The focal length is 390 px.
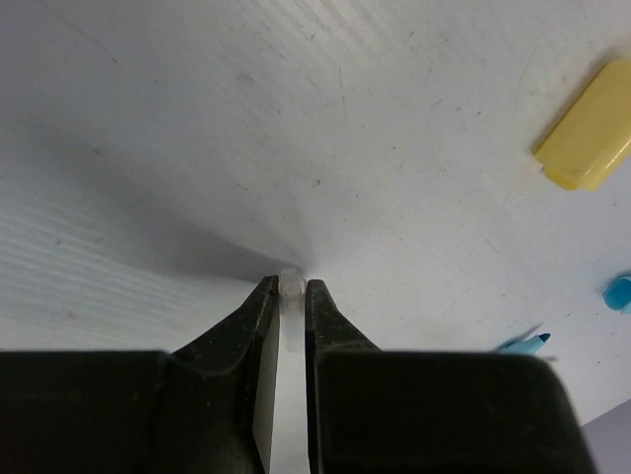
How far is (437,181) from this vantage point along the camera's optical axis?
14.3 cm

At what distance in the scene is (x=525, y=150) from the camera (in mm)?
145

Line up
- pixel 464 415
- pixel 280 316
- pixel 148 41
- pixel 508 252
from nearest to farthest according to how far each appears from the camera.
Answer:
pixel 464 415, pixel 148 41, pixel 280 316, pixel 508 252

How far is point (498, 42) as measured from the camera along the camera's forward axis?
0.372 ft

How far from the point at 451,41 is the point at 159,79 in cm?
8.1

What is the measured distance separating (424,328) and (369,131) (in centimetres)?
12.9

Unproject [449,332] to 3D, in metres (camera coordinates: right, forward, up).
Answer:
(0.081, 0.221, -0.052)

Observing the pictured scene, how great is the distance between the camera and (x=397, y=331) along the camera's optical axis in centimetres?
20.5

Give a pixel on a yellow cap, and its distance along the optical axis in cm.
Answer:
[590, 128], 13.0 cm

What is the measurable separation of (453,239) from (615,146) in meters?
0.064

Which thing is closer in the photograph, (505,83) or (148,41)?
(148,41)

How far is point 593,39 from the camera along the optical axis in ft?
0.398

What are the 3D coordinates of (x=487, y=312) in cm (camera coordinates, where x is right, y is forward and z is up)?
(10.2, 21.8, -4.1)

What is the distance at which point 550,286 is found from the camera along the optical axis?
220mm

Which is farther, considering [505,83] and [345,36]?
[505,83]

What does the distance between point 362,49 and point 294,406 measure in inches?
7.76

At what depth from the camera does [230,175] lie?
118mm

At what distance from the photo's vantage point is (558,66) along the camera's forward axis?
0.124 metres
